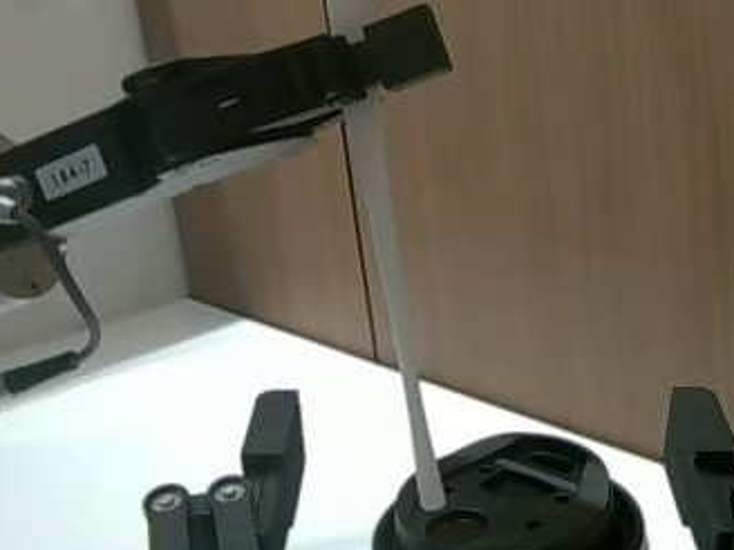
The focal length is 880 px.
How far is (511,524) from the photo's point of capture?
276 mm

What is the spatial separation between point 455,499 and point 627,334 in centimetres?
24.2

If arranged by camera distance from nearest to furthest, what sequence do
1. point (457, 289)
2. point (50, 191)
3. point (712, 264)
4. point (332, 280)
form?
point (50, 191), point (712, 264), point (457, 289), point (332, 280)

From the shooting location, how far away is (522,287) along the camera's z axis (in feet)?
1.841

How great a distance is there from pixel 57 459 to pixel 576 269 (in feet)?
1.269

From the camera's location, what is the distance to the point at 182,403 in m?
0.699

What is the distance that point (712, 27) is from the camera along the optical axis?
396 mm

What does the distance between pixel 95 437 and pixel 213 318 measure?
0.243 metres

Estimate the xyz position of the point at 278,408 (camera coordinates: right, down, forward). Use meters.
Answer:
(-0.016, 0.025, 0.167)

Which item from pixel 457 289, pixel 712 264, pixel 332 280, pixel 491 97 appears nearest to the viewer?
pixel 712 264

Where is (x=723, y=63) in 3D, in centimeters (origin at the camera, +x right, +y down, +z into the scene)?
(16.8, -10.0, 39.8)

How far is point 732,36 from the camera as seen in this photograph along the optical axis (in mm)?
390

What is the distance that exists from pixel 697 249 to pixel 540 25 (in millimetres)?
151

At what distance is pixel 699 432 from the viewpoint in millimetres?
159

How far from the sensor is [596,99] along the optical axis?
46.5cm

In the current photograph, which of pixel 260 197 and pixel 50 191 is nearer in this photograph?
pixel 50 191

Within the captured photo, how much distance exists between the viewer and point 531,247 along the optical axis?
0.542 meters

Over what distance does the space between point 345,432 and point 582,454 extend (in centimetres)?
32.1

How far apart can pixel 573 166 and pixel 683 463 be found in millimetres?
354

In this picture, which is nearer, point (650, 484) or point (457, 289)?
point (650, 484)

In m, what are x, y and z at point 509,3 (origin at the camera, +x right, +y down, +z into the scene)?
(0.082, -0.156, 0.494)

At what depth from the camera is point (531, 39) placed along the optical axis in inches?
19.24

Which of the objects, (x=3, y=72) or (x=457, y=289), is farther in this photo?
(x=3, y=72)
